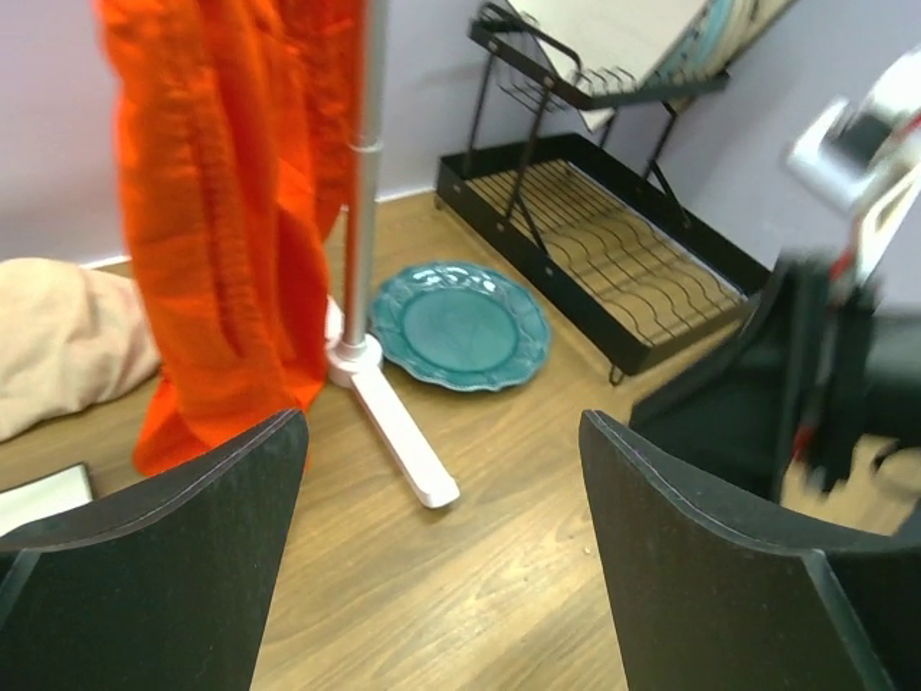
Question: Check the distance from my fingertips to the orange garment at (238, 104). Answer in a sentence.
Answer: The distance from the fingertips to the orange garment at (238, 104) is 0.179 metres.

